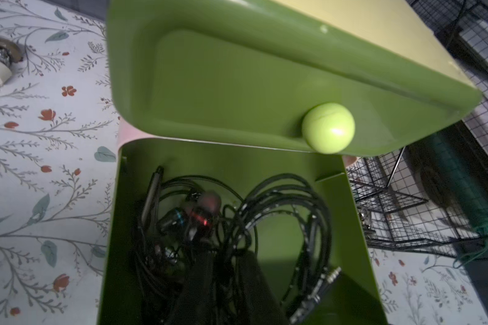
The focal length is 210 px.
1. After flipping this image so left swaps with right, is the pale green knob on the right or left?
1. right 2. left
2.
2. To reach the pale green knob from the image centre, should the gripper move away from or towards the image's right edge?
1. towards 2. away from
1.
